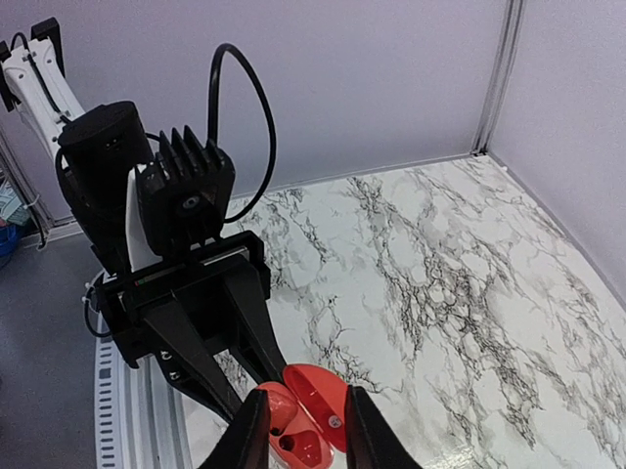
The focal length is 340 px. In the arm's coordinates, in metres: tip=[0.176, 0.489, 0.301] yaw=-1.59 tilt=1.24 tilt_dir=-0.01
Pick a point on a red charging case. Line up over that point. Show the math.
Red charging case: pixel (307, 420)
Going straight down, the gripper lands at: (310, 432)
Gap right in the picture ~ -0.001 m
Gap up in the picture ~ 0.005 m
Picture right, in the arm's axes = (cos(yaw), sin(yaw)) = (cos(-1.59), sin(-1.59)) = (-0.019, -1.000)
Picture up, in the arm's axes = (-sin(yaw), cos(yaw)) = (1.000, -0.019)
Move = gap right * picture right + gap up * picture up = -0.001 * (-0.019, -1.000) + 0.005 * (1.000, -0.019) = (0.005, 0.001) m
New position = tip + move = (0.176, 0.489) + (0.005, 0.001) = (0.181, 0.490) m
Distance to move = sqrt(0.005**2 + 0.001**2) = 0.005 m
Lined up before the move (within 0.02 m)? 0.005 < 0.02, so yes
